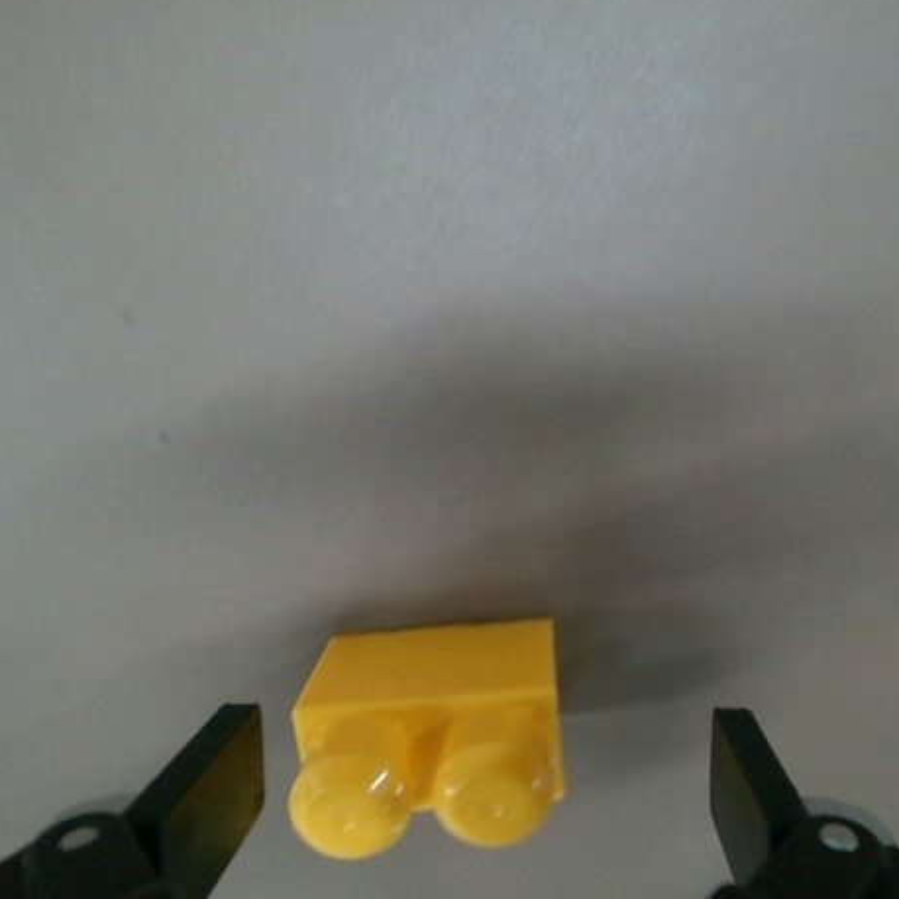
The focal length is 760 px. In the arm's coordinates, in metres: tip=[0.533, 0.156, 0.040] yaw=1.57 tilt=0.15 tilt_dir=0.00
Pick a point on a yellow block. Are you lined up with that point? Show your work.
Yellow block: pixel (424, 717)
Spot straight below the gripper: (494, 678)
Offset right in the image ~ -0.016 m
Offset up in the image ~ -0.006 m
Image right, in the arm's axes = (cos(yaw), sin(yaw)) = (cos(1.57), sin(1.57)) = (0.001, 1.000)
Image up, in the arm's axes = (-sin(yaw), cos(yaw)) = (-1.000, 0.001)
Move = offset right * image right + offset up * image up = -0.016 * (0.001, 1.000) + (-0.006) * (-1.000, 0.001) = (0.006, -0.016) m
Target = tip + move = (0.533, 0.156) + (0.006, -0.016) = (0.539, 0.140) m
Distance to move = sqrt(0.006**2 + (-0.016)**2) = 0.017 m
Lined up (within 0.02 m)? 0.017 < 0.02, so yes
